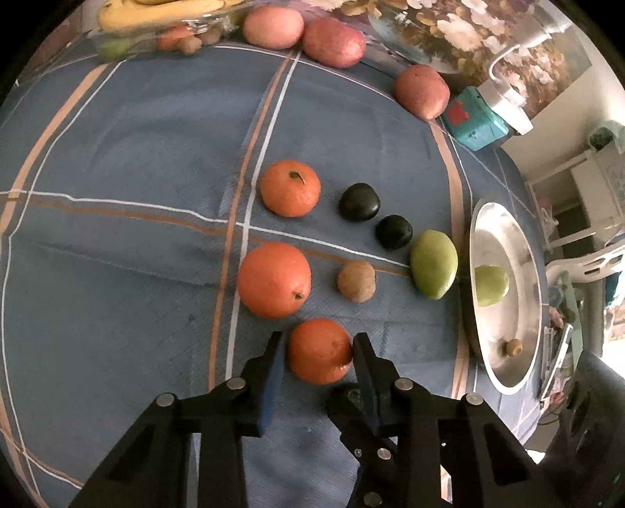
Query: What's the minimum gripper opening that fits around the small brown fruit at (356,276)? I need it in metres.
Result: 0.023 meters
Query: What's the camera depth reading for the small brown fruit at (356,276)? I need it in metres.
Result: 0.138 meters
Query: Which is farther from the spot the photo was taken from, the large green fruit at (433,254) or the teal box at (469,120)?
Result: the teal box
